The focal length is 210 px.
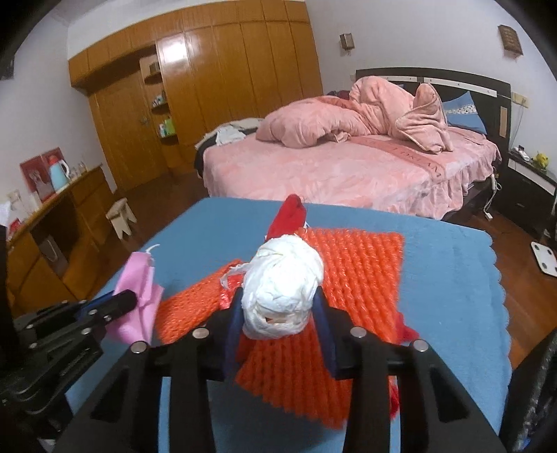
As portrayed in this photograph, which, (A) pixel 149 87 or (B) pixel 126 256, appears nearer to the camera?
(B) pixel 126 256

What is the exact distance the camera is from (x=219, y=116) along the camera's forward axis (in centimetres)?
250.7

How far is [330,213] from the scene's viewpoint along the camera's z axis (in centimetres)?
33.8

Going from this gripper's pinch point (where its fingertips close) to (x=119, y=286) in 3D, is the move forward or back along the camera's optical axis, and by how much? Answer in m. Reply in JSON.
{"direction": "forward", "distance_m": 0.022}

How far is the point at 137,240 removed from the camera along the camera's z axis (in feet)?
4.938

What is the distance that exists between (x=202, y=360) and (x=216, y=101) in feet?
10.096

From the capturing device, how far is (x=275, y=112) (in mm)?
1004

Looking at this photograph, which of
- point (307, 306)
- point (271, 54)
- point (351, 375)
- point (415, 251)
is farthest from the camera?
point (271, 54)

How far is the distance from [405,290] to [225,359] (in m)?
0.207

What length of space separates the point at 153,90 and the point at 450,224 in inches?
132.64

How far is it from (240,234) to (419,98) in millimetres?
976

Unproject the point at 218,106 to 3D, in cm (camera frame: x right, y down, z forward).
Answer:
(-81.8, -176.6, 242.0)

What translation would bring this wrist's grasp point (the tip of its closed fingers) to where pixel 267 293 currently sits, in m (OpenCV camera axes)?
(-0.007, -0.008, -0.023)

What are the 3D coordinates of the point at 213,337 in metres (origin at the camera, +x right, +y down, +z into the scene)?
(-0.026, 0.040, 0.076)

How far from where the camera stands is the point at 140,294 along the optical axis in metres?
0.157

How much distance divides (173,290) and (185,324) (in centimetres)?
8.4

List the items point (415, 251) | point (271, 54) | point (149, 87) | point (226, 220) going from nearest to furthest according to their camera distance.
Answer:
point (415, 251), point (226, 220), point (149, 87), point (271, 54)

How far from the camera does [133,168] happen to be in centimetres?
268.3

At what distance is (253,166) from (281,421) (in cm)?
74.6

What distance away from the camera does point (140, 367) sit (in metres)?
0.051

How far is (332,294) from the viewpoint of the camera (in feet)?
0.447

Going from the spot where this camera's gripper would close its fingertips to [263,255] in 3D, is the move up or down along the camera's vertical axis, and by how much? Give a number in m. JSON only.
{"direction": "up", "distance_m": 0.026}

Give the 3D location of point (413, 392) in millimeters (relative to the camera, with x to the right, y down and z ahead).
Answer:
(44, 50, 45)

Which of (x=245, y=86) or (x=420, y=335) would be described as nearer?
(x=420, y=335)

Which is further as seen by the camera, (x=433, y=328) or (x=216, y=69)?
(x=216, y=69)

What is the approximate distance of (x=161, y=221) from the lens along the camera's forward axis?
1726mm

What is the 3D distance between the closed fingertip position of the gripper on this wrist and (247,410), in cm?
10.9
